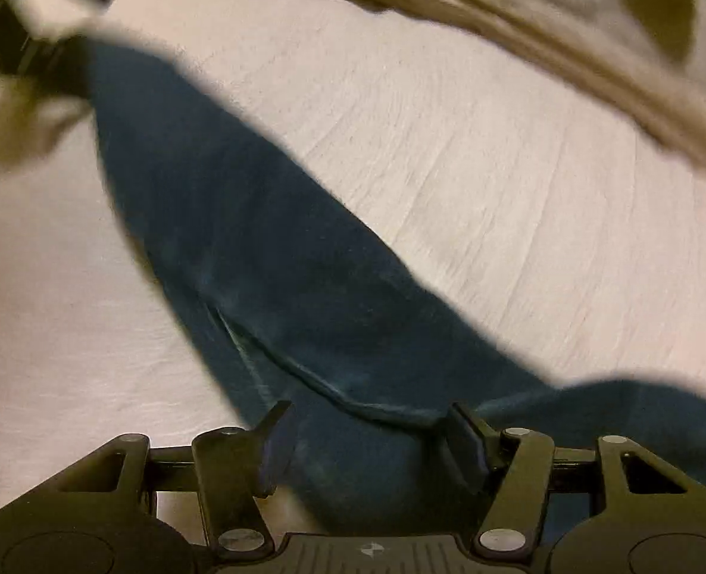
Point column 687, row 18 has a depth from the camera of 26.0 cm.
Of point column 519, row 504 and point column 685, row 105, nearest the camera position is point column 519, row 504.
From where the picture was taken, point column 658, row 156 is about 33.2 cm away.
